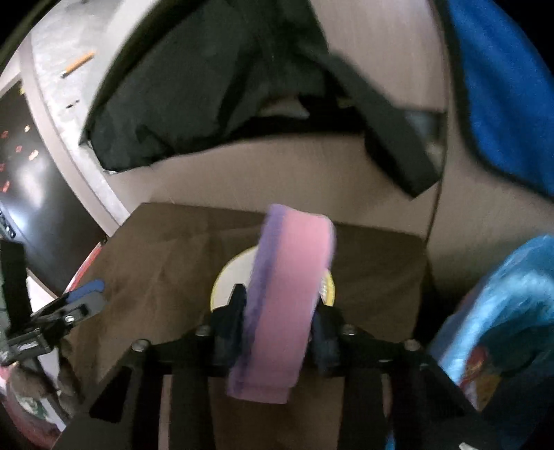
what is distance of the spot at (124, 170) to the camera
417 mm
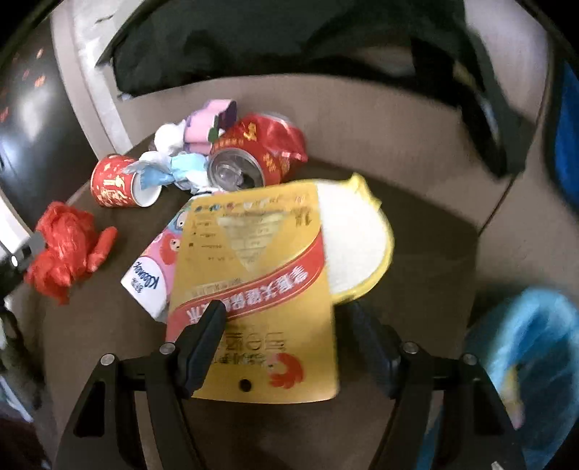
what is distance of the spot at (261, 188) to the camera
164 mm
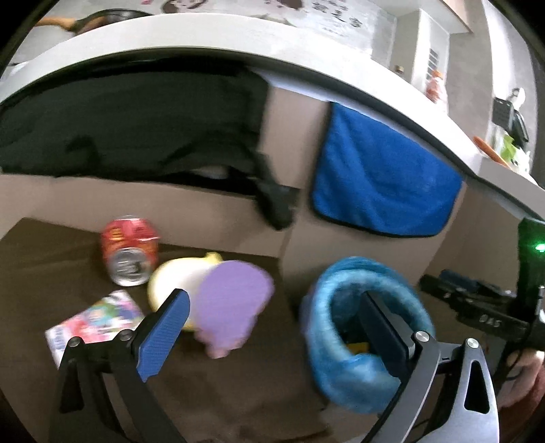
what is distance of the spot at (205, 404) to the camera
128 mm
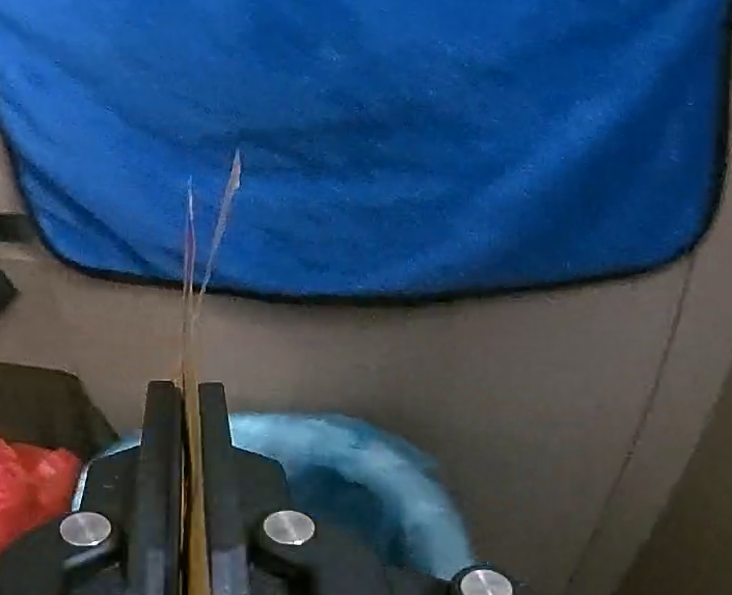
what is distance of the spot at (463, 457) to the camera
395 mm
